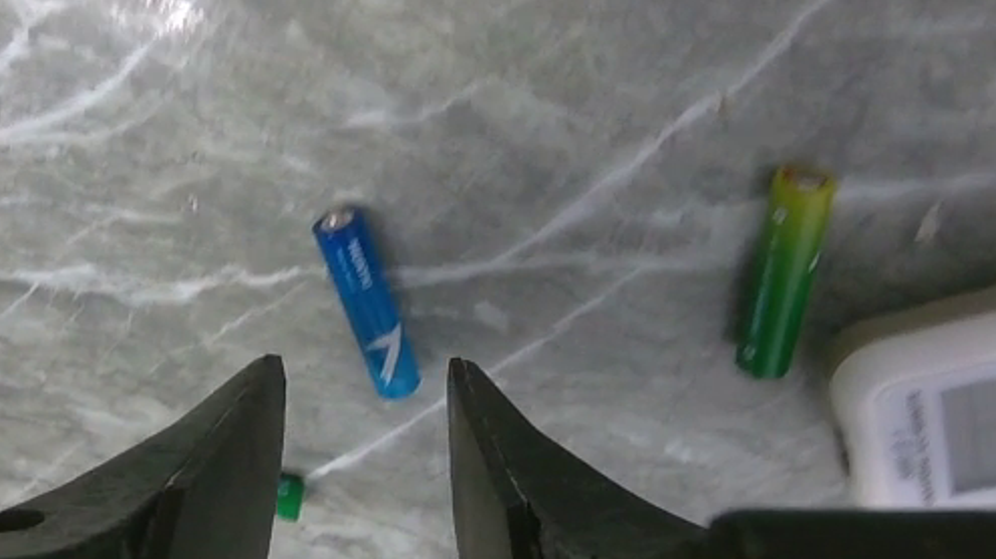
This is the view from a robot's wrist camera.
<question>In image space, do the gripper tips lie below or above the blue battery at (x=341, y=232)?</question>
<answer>below</answer>
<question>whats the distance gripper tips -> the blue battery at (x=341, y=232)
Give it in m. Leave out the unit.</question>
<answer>0.027</answer>
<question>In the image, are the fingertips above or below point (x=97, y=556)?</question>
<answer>above</answer>
